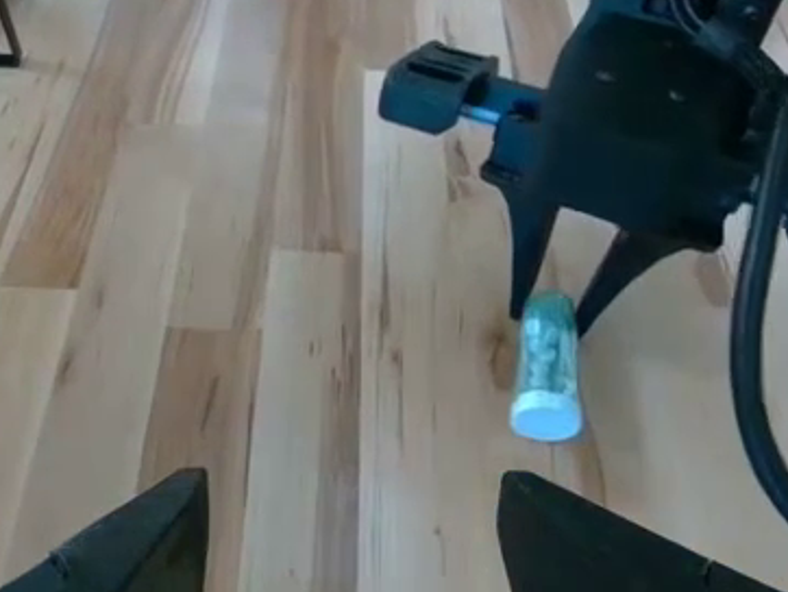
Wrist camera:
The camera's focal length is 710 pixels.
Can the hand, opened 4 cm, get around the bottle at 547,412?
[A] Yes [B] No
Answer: [A] Yes
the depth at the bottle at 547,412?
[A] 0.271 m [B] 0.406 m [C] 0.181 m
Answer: [A] 0.271 m
